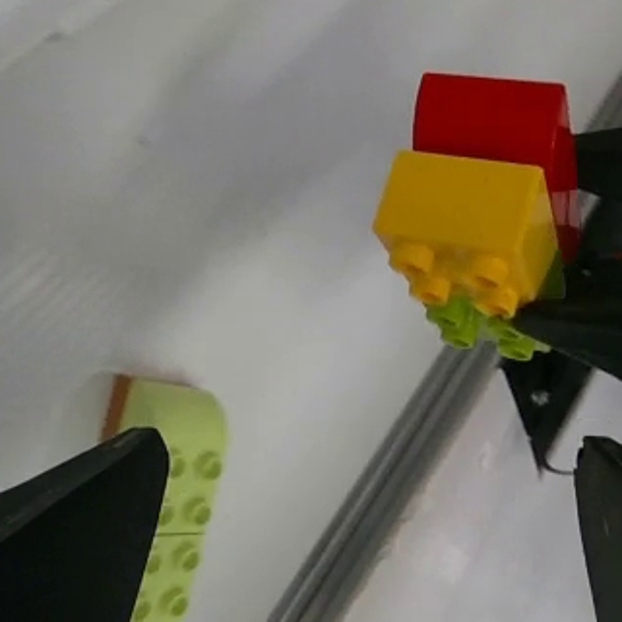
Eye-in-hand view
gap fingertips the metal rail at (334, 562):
0.244 m
